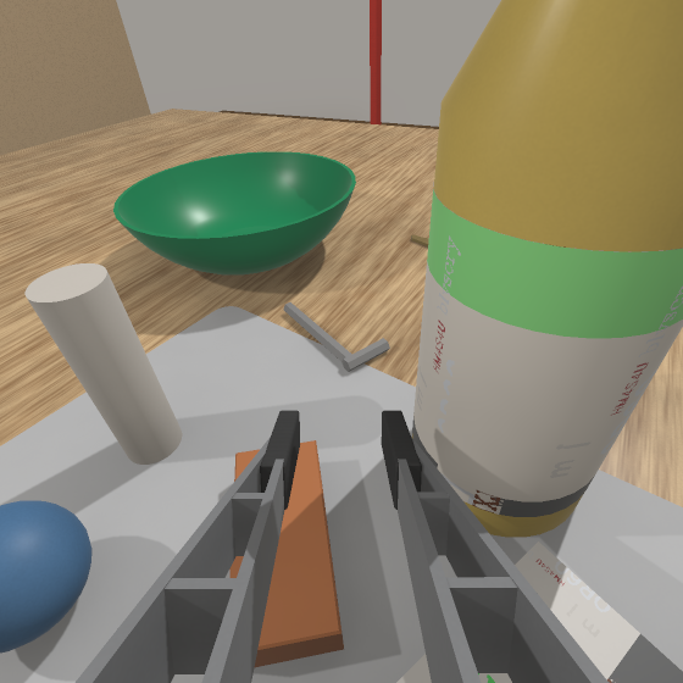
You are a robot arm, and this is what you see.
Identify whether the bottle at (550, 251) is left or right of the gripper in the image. Hmm, right.
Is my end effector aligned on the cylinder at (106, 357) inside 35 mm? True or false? false
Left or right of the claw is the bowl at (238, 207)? Left, as far as I can tell.
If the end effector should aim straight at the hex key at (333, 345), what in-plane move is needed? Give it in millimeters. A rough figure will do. 4 mm left and 4 mm up in the gripper's frame.
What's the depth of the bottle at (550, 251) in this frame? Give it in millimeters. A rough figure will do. Roughly 85 mm from the viewpoint.
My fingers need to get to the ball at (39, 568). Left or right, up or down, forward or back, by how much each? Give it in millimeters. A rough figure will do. To get to the ball at (39, 568): 88 mm left, 33 mm down and 25 mm back.
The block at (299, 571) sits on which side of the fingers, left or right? For the block at (299, 571), it's left.
